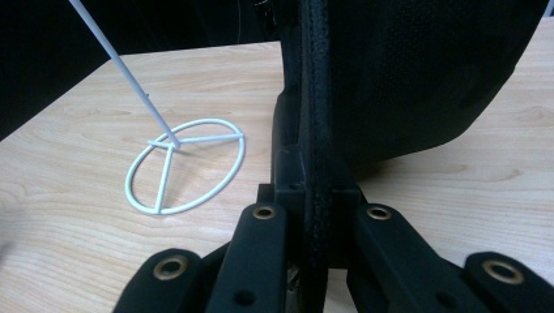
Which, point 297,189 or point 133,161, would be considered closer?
point 297,189

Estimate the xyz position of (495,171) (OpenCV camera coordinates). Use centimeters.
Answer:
(16.8, 1.2, 21.6)

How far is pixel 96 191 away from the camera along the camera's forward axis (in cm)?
32.0

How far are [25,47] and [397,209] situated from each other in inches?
44.11

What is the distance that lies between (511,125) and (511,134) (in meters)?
0.012

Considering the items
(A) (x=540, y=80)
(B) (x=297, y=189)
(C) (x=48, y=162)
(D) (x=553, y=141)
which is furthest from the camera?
(C) (x=48, y=162)

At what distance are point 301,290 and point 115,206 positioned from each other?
0.910 feet

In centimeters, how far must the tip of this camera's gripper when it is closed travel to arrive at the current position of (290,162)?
1.9

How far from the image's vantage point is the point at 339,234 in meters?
0.081

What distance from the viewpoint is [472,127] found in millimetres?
251

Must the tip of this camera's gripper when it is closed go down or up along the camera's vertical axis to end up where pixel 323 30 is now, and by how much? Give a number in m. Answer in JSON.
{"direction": "up", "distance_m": 0.037}

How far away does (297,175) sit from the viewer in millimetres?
88

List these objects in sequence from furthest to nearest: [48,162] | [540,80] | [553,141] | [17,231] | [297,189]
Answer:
[48,162] > [17,231] > [540,80] > [553,141] > [297,189]

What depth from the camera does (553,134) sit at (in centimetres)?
22.6

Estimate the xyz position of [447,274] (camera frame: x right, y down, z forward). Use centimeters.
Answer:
(3.2, 2.2, 5.3)

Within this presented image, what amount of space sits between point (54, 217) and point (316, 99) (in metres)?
0.355

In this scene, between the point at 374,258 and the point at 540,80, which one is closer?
the point at 374,258

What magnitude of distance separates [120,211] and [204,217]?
0.098m

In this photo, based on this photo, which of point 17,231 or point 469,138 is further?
point 17,231

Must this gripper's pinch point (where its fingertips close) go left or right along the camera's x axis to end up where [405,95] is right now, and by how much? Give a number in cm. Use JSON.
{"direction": "right", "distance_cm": 5.1}

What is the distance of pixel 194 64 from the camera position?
1.625 feet

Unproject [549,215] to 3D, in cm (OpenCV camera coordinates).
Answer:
(17.9, 3.9, 18.5)

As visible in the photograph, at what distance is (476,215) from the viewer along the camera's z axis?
197mm

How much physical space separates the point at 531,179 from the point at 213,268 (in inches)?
9.57

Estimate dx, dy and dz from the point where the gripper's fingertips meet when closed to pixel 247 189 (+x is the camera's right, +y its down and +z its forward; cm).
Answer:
(-3.6, 2.5, 15.2)

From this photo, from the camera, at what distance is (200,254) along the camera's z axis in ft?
0.751

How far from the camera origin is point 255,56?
45.7 centimetres
